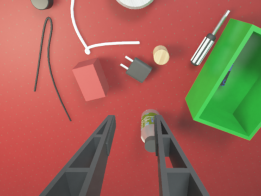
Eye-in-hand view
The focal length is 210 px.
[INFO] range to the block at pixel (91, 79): 39.6 cm
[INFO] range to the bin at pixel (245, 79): 42.2 cm
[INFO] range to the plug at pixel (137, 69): 41.3 cm
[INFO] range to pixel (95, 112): 48.5 cm
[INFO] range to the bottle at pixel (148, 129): 40.6 cm
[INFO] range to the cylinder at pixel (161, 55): 37.7 cm
